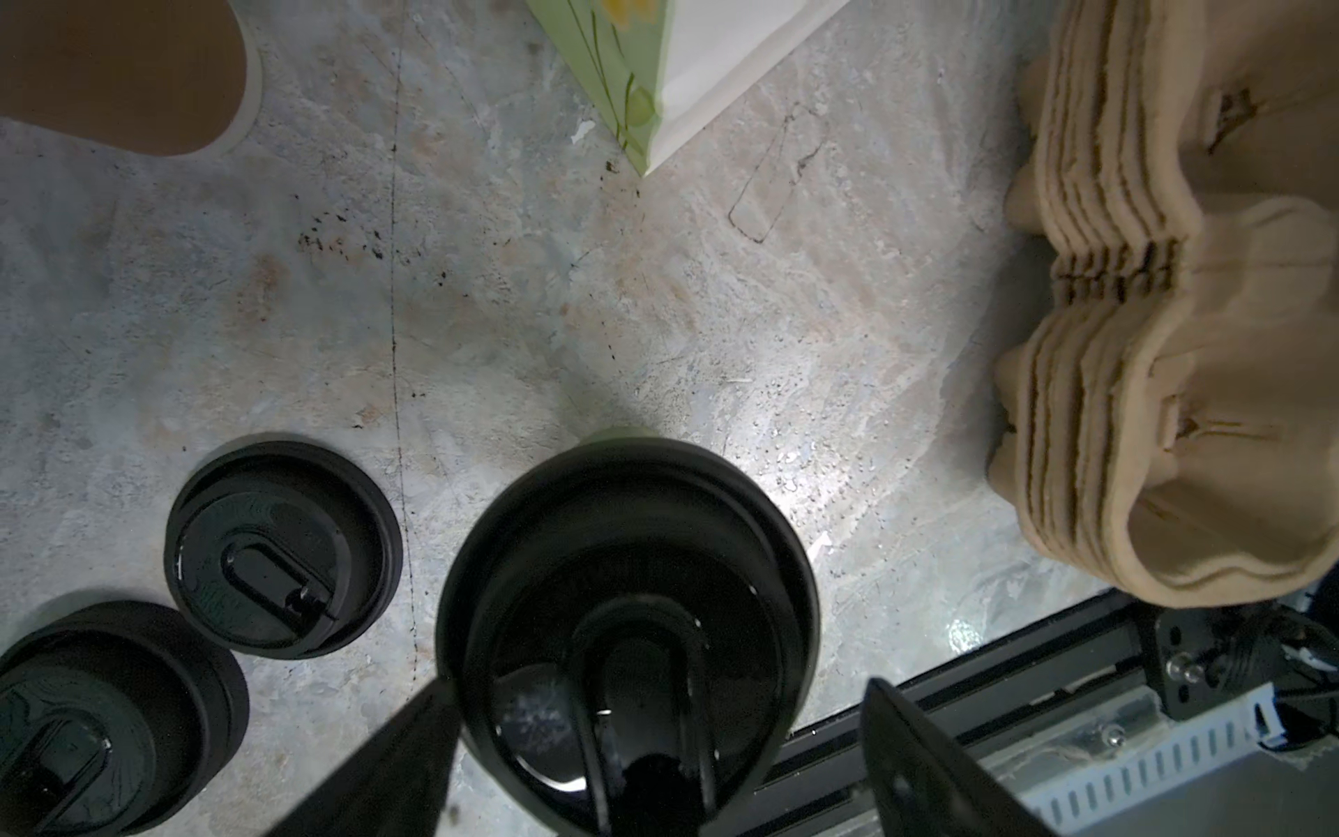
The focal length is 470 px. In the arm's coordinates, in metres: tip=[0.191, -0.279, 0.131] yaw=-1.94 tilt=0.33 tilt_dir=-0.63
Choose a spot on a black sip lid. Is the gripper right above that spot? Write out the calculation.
Black sip lid: pixel (630, 637)
Going straight down, the gripper lands at: (655, 702)
Gap right in the image ≈ -0.005 m
Gap up in the image ≈ 0.013 m
Image right, in the arm's axes = (cos(yaw), sin(yaw)) = (cos(-1.94), sin(-1.94)) = (-0.361, -0.933)
Image up, in the arm's axes = (-sin(yaw), cos(yaw)) = (0.933, -0.361)
Move = gap right * image right + gap up * image up = -0.005 * (-0.361, -0.933) + 0.013 * (0.933, -0.361) = (0.014, 0.000) m
New position = tip + move = (0.191, -0.279) + (0.014, 0.000) = (0.205, -0.279) m
Distance to move = sqrt(0.014^2 + 0.000^2) = 0.014 m
Lined up (within 0.02 m)? 0.014 < 0.02, so yes
